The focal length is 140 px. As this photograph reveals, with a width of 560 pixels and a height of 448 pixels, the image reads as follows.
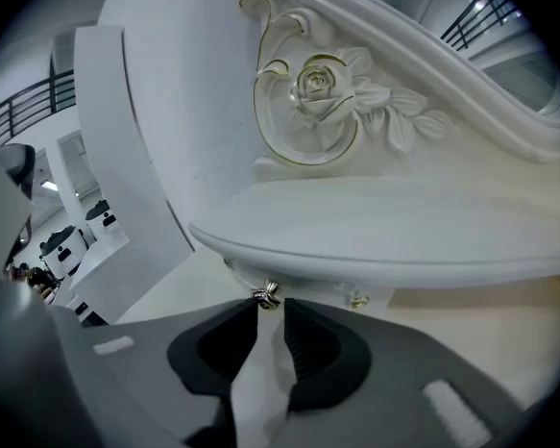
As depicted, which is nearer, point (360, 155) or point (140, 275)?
point (360, 155)

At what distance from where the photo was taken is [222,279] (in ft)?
0.624

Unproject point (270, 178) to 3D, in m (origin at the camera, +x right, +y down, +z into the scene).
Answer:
(-0.013, -0.065, 0.201)

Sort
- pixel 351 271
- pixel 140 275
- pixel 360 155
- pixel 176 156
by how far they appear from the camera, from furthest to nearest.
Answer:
pixel 140 275, pixel 176 156, pixel 360 155, pixel 351 271

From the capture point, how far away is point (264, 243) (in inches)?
3.13

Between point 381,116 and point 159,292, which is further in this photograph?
point 159,292

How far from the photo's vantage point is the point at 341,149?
139mm

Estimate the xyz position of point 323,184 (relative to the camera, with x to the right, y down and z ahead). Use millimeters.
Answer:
(45, -41, 146)

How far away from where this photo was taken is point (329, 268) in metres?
0.059

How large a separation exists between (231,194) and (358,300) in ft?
1.060

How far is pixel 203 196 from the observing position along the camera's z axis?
40.0 cm

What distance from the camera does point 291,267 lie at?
67 millimetres

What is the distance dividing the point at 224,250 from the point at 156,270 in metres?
0.743

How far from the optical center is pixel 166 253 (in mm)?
583

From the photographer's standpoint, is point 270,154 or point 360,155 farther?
point 270,154

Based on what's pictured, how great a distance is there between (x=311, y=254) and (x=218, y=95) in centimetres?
32.2

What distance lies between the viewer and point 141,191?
461 millimetres

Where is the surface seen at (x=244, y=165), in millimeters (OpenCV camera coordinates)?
(-69, -115, 269)

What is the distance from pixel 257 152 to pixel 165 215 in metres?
0.608

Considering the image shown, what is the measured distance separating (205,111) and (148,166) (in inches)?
18.80

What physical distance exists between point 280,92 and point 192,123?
26.9 cm

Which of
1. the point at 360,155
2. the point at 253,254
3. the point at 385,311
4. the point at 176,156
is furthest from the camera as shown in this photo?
the point at 176,156

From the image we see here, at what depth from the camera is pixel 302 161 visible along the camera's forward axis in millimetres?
165
